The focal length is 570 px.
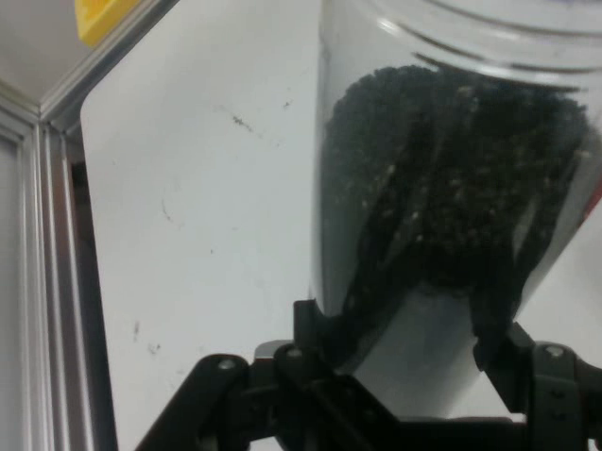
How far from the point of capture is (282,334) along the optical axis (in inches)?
16.76

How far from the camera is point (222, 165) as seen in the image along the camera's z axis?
0.549 metres

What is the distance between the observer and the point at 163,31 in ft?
2.375

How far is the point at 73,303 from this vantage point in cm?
71.9

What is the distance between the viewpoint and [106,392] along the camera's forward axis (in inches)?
24.32

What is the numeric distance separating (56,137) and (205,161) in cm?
48.4

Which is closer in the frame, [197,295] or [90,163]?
[197,295]

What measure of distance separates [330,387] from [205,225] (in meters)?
0.427

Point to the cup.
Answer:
[453, 188]

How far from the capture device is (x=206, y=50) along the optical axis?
2.122ft

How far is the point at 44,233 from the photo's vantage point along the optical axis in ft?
2.559

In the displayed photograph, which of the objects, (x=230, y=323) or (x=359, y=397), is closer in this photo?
(x=359, y=397)

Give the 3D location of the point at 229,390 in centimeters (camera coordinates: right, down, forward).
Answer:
(-1.5, 3.5, 12.2)

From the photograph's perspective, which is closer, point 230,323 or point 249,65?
point 230,323

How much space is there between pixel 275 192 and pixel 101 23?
56.3cm

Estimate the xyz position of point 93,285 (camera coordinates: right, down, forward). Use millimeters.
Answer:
(-284, 82, 786)

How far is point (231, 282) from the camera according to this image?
480mm

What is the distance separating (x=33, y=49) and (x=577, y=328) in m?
1.095
